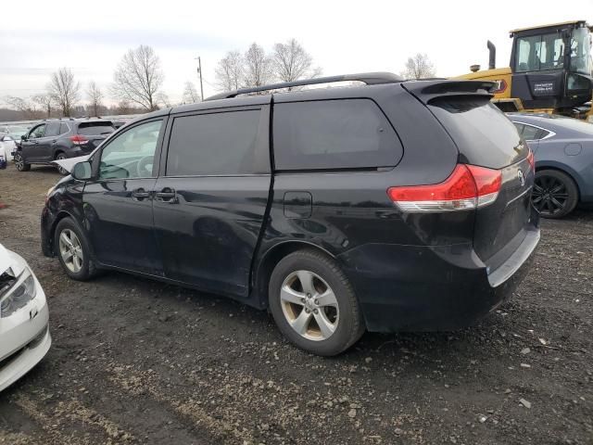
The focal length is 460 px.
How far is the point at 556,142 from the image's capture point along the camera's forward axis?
6.32 meters

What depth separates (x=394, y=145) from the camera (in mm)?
2619

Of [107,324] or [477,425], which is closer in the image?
[477,425]

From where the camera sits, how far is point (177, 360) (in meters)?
3.17

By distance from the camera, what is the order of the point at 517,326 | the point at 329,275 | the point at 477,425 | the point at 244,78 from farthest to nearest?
the point at 244,78 > the point at 517,326 > the point at 329,275 > the point at 477,425

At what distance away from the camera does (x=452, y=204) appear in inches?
95.0

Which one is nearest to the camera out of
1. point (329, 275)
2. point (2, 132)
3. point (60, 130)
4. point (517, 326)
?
point (329, 275)

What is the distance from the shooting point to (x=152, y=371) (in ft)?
10.0

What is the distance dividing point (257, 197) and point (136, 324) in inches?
62.4

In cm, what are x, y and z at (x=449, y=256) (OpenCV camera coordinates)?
(82, 18, 247)

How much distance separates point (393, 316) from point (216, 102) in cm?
206

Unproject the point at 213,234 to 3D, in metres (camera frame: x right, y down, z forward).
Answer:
(-0.60, 0.08, 3.35)

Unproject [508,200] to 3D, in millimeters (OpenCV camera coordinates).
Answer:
(1268, -130, 2756)

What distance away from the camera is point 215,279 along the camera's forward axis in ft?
11.4

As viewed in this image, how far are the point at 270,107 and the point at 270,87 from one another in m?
0.35

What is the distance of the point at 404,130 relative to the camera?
8.52ft

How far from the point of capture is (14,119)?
69062 millimetres

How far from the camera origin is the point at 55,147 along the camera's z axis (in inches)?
575

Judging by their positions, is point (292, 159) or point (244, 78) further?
point (244, 78)

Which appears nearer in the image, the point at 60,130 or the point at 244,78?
the point at 60,130

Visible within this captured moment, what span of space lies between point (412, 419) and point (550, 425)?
2.25 feet

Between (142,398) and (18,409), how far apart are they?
72cm

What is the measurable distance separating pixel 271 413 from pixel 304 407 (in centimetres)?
19
